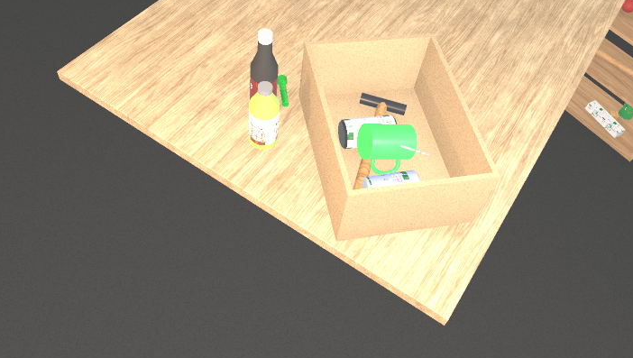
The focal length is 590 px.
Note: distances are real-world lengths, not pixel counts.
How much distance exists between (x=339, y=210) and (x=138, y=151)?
1514mm

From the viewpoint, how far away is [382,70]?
137.8 centimetres

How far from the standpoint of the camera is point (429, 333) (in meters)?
2.10

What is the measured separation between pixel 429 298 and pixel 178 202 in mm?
1396

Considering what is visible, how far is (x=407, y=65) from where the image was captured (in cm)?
138.0

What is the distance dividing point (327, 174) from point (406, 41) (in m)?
0.37

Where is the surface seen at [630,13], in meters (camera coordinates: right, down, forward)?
(1.343, -0.709, 2.475)

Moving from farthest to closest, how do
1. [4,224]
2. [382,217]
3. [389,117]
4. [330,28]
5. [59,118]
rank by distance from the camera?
[59,118]
[4,224]
[330,28]
[389,117]
[382,217]

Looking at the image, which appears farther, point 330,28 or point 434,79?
point 330,28

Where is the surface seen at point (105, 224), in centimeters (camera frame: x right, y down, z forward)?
(-78.7, 16.8, 221.9)

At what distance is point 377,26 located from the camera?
5.170ft

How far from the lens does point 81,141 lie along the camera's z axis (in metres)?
2.42

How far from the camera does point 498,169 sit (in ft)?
4.39

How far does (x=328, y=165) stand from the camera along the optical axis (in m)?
1.18

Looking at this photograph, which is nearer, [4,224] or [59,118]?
[4,224]

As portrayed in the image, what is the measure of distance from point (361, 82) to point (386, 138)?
0.24m

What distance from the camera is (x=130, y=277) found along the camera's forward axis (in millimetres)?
2109
